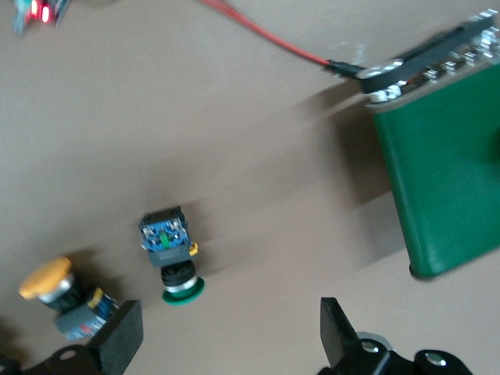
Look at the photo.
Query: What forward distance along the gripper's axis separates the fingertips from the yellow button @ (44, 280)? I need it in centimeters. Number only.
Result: 7
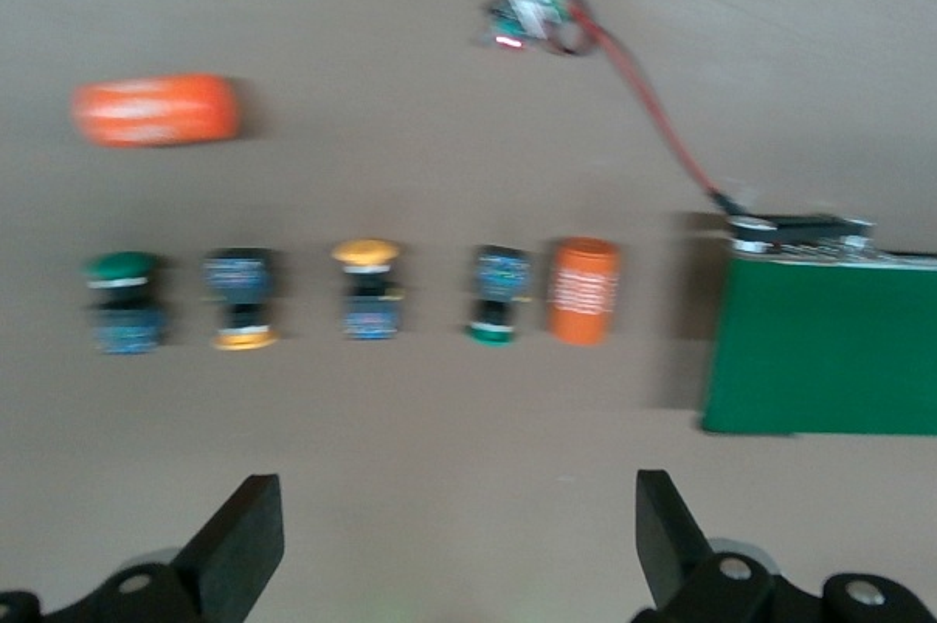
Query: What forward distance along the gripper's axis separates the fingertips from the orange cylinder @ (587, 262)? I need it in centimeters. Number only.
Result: 30
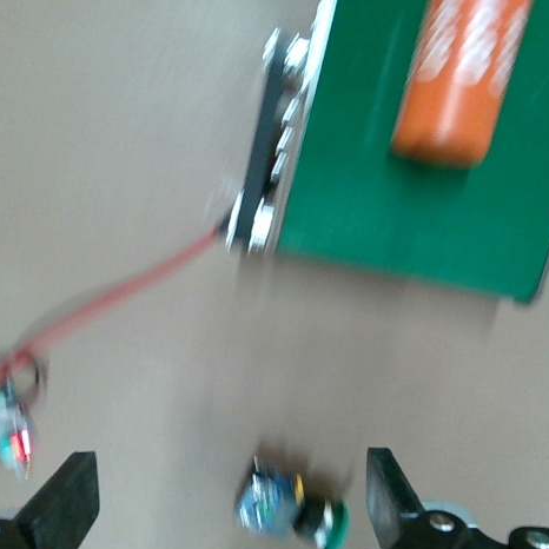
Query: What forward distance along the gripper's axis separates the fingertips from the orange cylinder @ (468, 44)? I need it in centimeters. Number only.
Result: 6
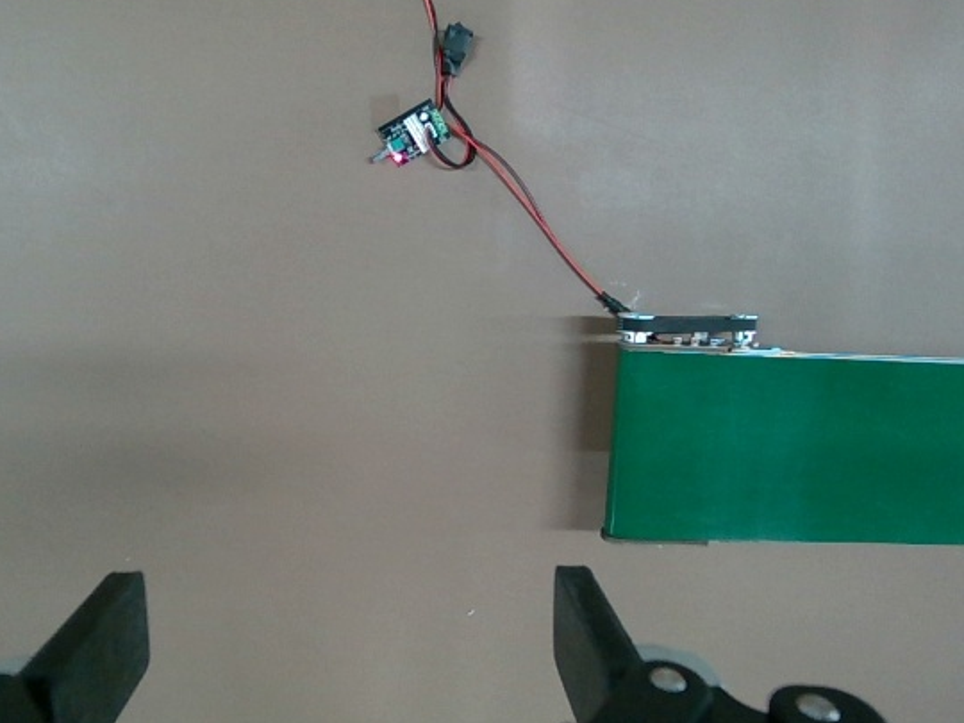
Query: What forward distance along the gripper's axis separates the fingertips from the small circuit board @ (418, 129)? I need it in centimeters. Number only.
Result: 41
